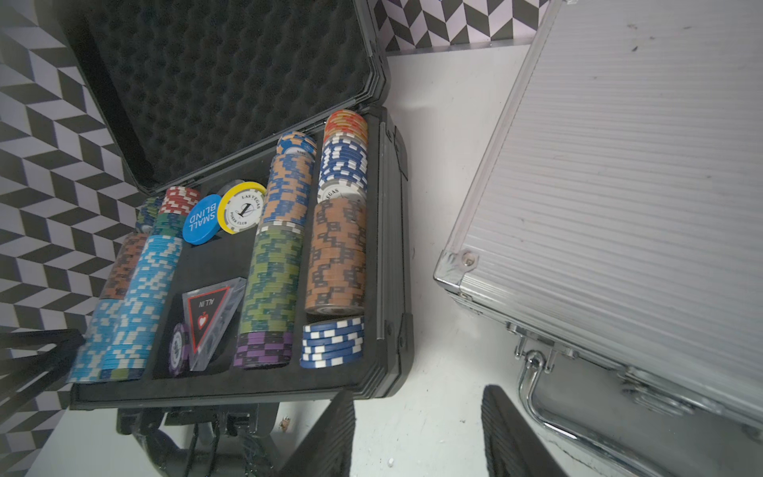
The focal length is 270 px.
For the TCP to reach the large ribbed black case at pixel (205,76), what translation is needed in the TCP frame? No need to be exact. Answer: 8 in to the left, 4 in up, 11 in forward
